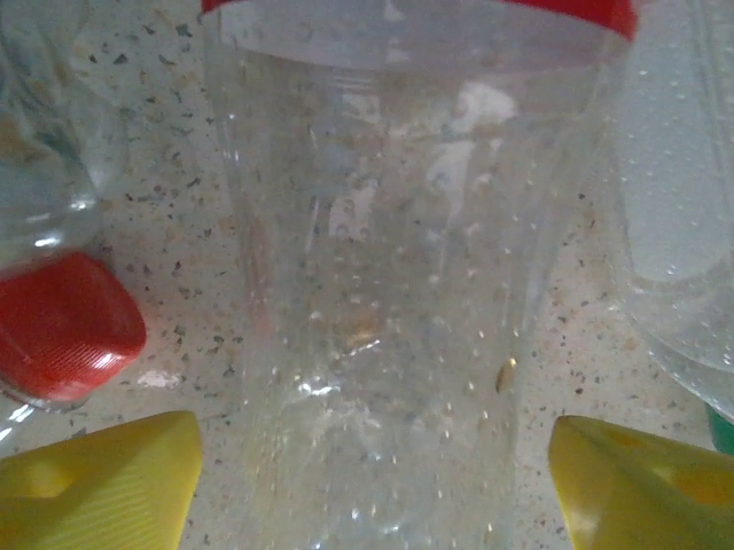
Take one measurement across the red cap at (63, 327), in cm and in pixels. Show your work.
Physical size ≈ 2.7 cm
Opposite edges: (40, 267), (89, 391)
Size in pixels = √((89 − 40)² + (391 − 267)²) = 133 px
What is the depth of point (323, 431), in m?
0.130
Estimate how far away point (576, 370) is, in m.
0.135
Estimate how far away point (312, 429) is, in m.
0.129
